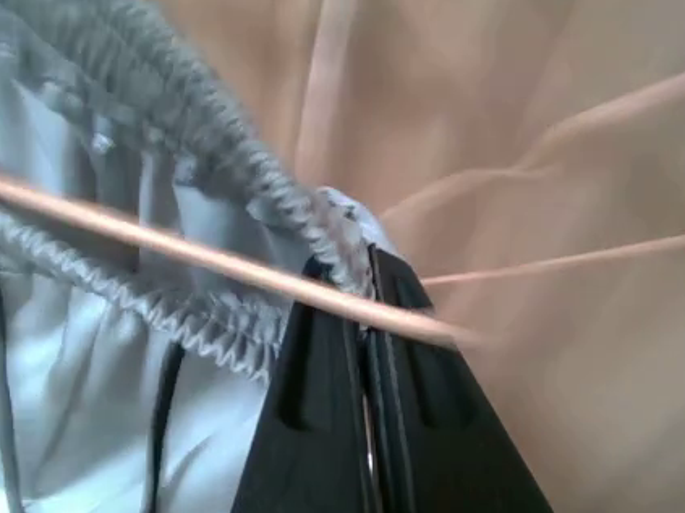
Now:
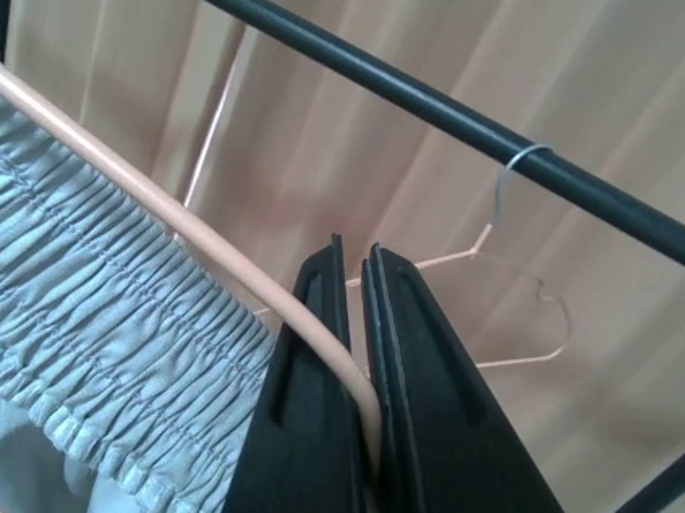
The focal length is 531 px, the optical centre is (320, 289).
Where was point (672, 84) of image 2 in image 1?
out of view
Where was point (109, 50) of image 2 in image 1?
out of view
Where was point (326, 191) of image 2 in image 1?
[475, 55]
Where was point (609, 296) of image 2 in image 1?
out of view
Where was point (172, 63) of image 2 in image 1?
out of view
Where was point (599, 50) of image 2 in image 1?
out of view
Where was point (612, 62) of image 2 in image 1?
out of view
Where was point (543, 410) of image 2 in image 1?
out of view
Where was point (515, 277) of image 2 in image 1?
out of view
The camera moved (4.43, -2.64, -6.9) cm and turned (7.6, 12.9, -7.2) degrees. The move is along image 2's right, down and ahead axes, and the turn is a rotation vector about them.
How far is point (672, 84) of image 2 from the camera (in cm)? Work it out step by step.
In image 1: out of view, so can't triangulate
Estimated depth ≈ 44.3 cm
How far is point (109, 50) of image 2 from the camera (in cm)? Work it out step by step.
In image 1: out of view, so can't triangulate
Estimated depth ≈ 62.1 cm
